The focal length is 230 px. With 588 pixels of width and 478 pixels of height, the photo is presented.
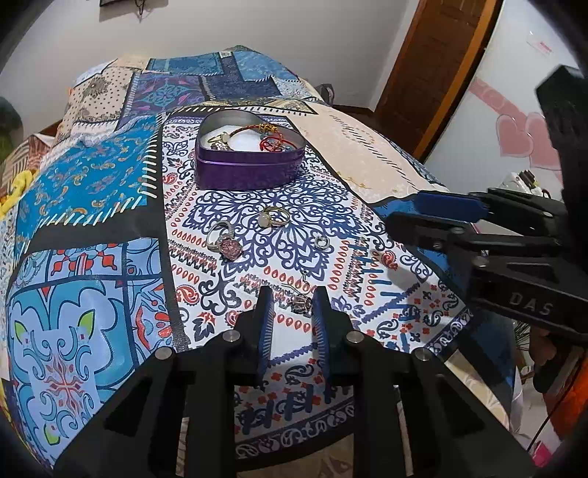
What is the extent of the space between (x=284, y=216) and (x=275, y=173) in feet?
0.126

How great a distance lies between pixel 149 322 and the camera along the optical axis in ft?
0.337

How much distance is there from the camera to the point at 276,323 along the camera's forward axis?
0.372ft

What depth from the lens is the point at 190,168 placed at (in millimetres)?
181

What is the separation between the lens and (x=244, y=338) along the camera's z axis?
0.081 m

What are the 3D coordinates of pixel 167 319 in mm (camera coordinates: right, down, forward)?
(-73, 48, 109)

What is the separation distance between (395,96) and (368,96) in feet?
1.048

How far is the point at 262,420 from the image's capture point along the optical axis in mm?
74

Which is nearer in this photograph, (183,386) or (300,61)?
(183,386)

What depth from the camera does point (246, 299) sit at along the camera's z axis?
120mm

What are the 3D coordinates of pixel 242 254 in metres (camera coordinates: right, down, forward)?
(-0.032, 0.011, 0.135)

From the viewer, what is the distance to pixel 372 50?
4.388ft

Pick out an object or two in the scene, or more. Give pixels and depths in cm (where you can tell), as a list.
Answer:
- small silver ring (321, 241)
- pink stone (225, 241): 13.9 cm
- purple heart-shaped tin (248, 161): 15.6 cm
- dark earring (300, 300): 12.4 cm
- pale stone (273, 217): 16.0 cm
- wooden door (434, 66): 112.0 cm

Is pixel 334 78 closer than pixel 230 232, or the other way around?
pixel 230 232

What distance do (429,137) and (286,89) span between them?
862mm

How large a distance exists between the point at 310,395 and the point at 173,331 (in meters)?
0.080

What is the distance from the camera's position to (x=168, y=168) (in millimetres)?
176

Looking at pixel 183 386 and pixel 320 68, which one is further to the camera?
pixel 320 68
